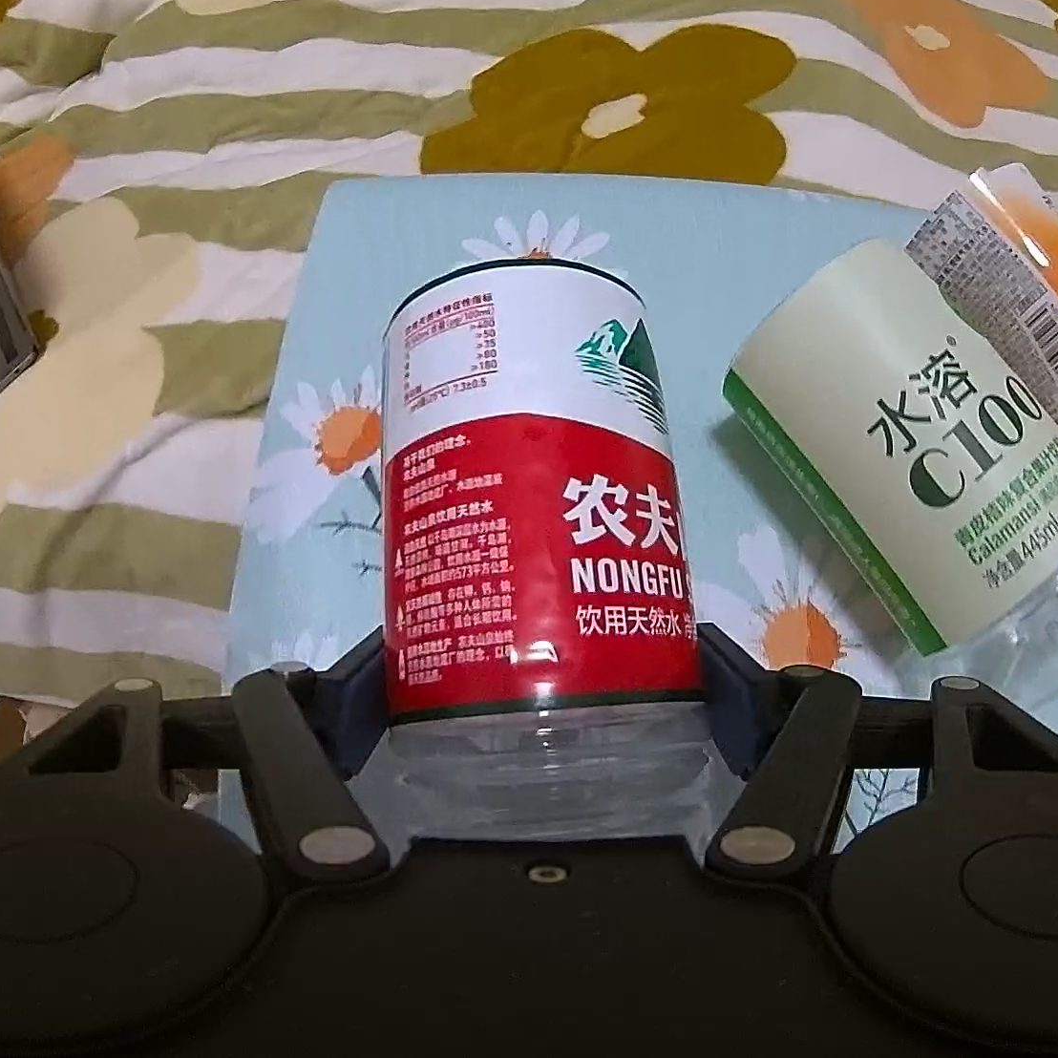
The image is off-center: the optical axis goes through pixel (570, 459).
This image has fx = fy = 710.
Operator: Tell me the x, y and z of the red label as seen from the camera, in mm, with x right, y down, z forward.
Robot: (-1, 16, 111)
